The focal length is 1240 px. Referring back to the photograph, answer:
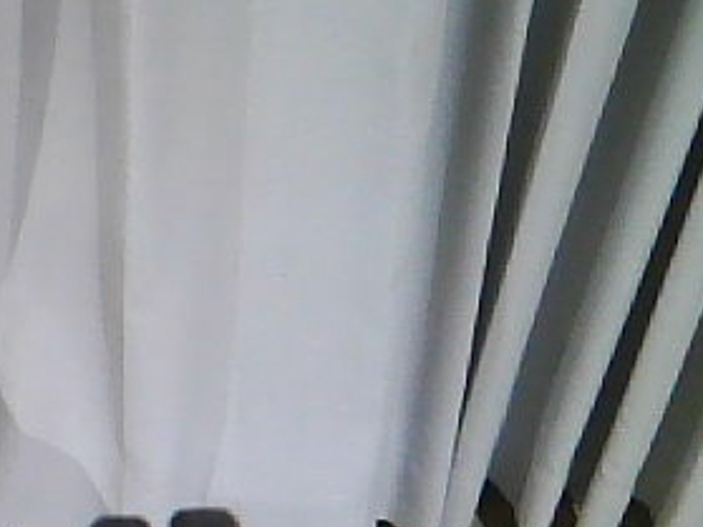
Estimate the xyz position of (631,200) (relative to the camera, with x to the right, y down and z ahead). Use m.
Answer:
(0.244, -0.055, 1.166)

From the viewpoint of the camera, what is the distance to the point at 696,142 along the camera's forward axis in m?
1.159

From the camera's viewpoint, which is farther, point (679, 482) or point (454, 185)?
point (679, 482)

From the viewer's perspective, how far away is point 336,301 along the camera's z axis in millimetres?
1044

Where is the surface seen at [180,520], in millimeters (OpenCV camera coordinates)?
(-16, 24, 115)

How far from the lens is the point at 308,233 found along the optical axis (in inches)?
40.03

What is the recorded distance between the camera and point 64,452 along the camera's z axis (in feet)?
3.449

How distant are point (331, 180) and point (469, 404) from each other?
1.220 feet

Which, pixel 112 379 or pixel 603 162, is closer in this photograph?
pixel 112 379

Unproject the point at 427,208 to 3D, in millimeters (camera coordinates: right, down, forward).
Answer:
(65, -48, 1111)

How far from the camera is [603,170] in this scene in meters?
1.190

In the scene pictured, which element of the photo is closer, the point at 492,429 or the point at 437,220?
the point at 437,220

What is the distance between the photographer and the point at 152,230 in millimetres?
958

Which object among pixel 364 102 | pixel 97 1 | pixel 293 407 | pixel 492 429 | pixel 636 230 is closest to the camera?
pixel 97 1

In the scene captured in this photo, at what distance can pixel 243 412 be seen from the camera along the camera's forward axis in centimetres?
108.3

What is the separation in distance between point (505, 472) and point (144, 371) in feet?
1.758

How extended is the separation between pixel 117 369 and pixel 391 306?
23.3cm

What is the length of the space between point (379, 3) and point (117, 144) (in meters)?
0.220

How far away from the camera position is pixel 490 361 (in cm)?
124.6

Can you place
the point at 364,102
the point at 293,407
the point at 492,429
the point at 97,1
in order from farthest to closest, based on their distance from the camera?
the point at 492,429 > the point at 293,407 > the point at 364,102 > the point at 97,1

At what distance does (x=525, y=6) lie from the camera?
1.033 metres

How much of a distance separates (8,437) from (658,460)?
715 mm

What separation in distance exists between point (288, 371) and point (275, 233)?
0.130 m
